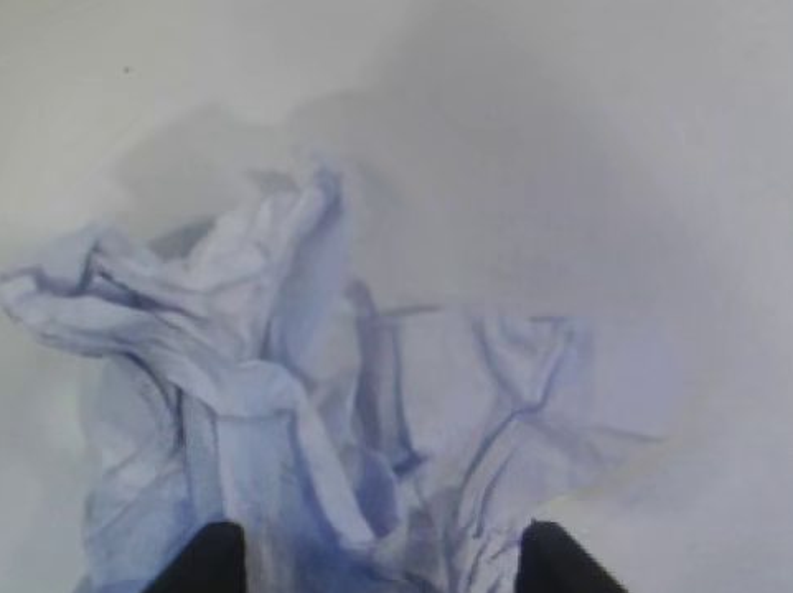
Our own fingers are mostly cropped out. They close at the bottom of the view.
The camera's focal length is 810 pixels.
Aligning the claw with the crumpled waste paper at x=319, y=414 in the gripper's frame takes 1.0 centimetres to the left and 2.0 centimetres up.
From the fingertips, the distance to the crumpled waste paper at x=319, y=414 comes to 2.7 centimetres.
